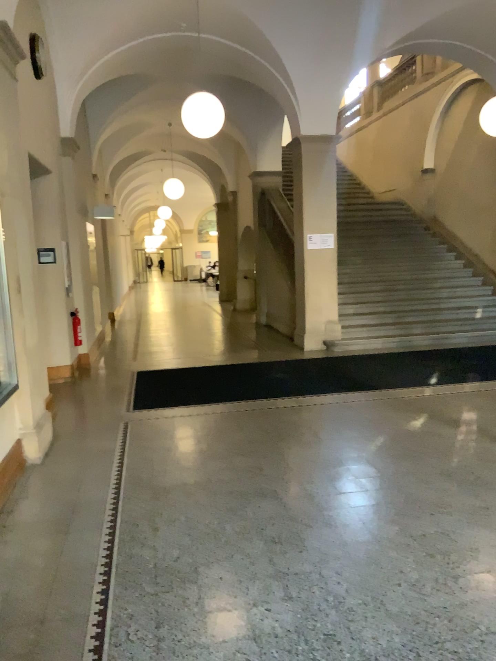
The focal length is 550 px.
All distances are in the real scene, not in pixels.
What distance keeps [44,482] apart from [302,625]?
7.50ft

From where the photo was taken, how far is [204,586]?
2.62 m

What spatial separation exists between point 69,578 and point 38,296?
8.75ft

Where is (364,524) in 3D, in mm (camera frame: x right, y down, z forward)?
(671, 1150, 3158)

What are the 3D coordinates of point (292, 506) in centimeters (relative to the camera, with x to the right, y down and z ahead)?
(28, 113, 342)

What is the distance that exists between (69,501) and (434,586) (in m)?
2.26

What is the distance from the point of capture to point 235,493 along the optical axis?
3.64 m

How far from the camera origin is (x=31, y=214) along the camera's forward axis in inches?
177

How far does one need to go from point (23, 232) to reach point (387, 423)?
3460 mm

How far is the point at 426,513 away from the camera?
3264mm

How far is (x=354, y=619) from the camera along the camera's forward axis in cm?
236

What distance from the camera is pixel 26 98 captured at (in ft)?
14.5

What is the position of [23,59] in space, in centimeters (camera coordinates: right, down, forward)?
(-178, -210, 439)

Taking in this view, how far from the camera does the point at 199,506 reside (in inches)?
136

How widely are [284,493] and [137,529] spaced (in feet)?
3.22

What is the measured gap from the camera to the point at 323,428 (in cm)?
494

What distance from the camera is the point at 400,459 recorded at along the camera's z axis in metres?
4.09
